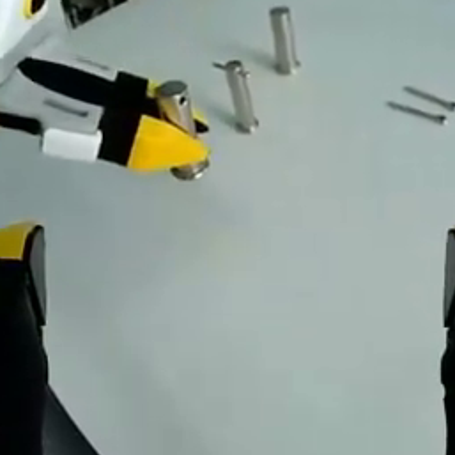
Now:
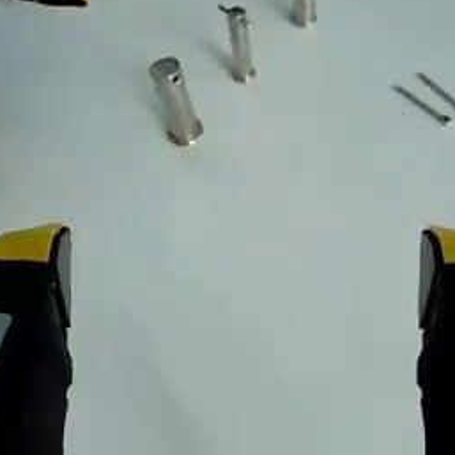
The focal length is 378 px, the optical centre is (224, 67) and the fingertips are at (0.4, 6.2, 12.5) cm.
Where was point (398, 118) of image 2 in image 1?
[396, 129]
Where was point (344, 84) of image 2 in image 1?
[340, 112]
